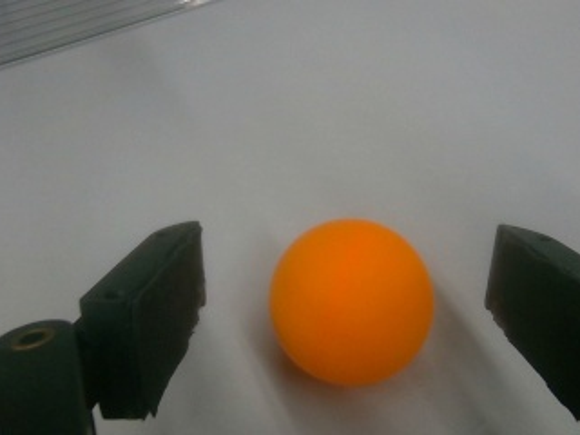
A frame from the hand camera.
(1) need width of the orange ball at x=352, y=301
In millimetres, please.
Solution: 38 mm
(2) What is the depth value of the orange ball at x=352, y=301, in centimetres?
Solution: 8.5 cm
